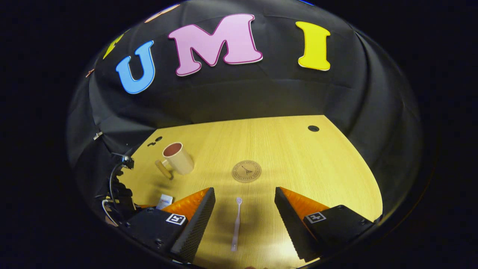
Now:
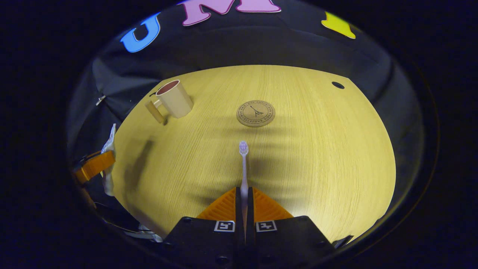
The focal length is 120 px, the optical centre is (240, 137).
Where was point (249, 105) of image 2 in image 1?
[240, 166]
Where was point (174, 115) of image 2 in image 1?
[180, 172]
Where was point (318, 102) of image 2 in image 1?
[296, 152]
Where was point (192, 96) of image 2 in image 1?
[192, 155]
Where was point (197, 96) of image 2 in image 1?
[196, 155]
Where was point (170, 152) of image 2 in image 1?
hidden
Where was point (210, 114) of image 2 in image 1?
[210, 173]
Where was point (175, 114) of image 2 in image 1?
[180, 172]
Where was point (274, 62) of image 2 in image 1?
[257, 116]
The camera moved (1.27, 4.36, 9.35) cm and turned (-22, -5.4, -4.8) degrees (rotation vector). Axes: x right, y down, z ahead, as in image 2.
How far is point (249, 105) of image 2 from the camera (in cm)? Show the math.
In image 1: (240, 166)
Lens distortion: too large to triangulate
Estimated depth: about 28.9 cm
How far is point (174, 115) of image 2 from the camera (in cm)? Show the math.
In image 1: (180, 172)
Lens distortion: too large to triangulate
Estimated depth: about 29.5 cm
